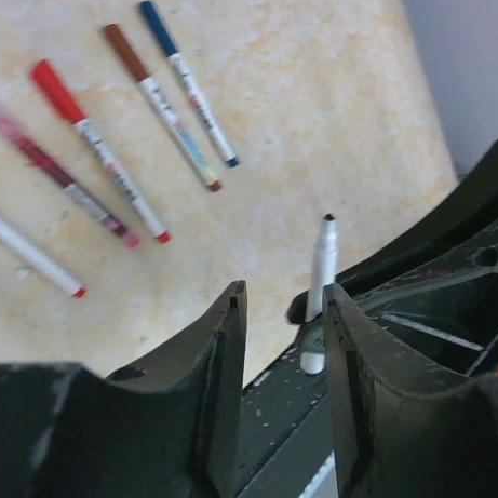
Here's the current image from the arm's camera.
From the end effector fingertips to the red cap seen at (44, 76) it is 0.23 m.
